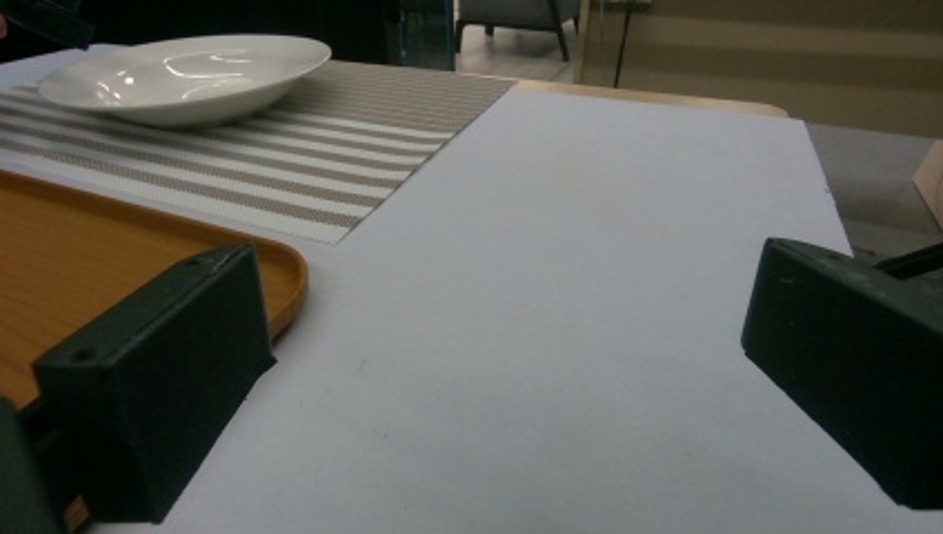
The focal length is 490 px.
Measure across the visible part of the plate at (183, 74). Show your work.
Real size ≈ 18.8 cm
Opposite edges: (38, 90), (303, 75)
Apparent size = sqrt((303 - 38)^2 + (90 - 75)^2) = 265 px
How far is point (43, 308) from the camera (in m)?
0.201
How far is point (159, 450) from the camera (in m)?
0.061
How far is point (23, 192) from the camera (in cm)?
27.8
